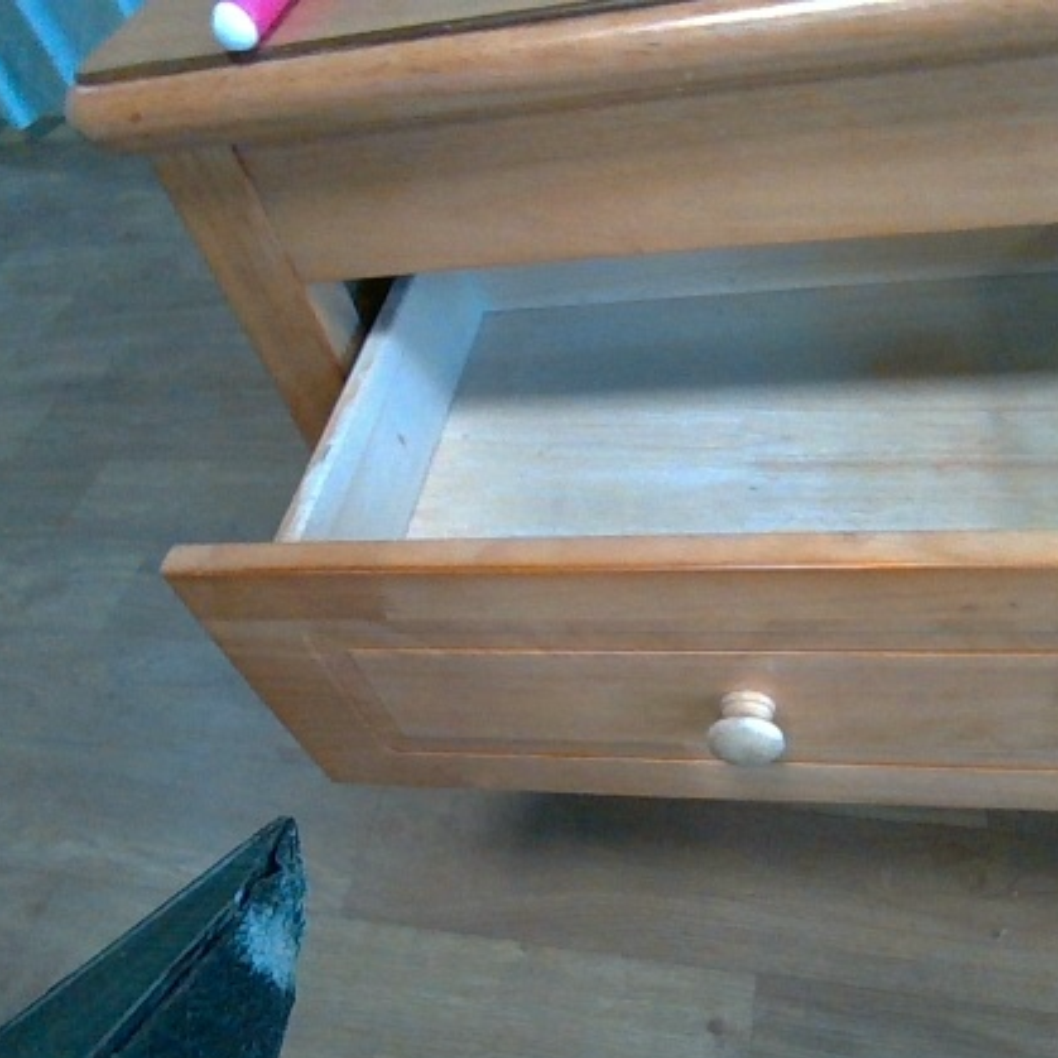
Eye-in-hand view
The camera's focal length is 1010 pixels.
The picture puts the drawer at <539, 569> at a depth of 12 in.
The real-world distance between the round wooden knob at <746, 738> and the drawer at <539, 569> is approximately 4 in.
The width across the round wooden knob works out to 1 in.
